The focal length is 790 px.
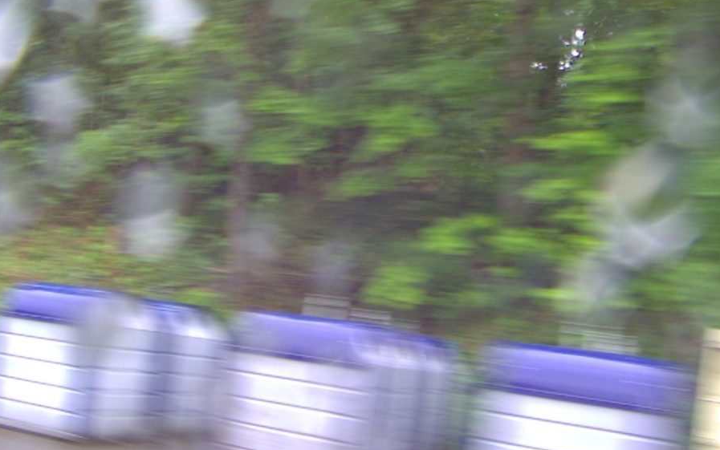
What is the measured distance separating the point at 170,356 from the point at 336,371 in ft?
9.85

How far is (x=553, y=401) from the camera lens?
21.3 feet

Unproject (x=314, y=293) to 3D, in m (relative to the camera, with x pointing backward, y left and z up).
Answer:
(-18.03, 1.05, -1.53)

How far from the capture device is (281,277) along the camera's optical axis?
16680 millimetres

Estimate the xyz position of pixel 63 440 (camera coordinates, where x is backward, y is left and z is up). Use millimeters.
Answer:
(-8305, 3198, -2233)

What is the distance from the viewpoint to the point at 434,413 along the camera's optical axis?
363 inches

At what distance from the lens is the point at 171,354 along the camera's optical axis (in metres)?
9.46

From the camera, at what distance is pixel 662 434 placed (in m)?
6.10

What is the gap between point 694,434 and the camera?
11.2 m

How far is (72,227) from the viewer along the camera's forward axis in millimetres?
19755

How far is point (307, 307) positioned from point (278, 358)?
918 centimetres

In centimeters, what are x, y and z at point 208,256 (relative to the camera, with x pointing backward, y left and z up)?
(-2011, 384, -79)

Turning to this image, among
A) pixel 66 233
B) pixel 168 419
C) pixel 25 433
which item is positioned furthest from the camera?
pixel 66 233

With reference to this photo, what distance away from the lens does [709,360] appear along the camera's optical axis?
12.8 metres

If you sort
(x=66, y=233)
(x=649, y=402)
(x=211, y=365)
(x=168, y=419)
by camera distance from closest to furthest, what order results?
(x=649, y=402), (x=168, y=419), (x=211, y=365), (x=66, y=233)

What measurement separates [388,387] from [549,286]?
6.61 metres

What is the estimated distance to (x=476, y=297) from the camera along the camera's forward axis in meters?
15.1

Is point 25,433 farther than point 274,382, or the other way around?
point 25,433

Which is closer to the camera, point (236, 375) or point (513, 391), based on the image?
point (513, 391)

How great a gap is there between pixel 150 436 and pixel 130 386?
0.72 metres

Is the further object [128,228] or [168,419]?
[128,228]

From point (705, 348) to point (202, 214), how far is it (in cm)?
1437

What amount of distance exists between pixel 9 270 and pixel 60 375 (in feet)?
28.4
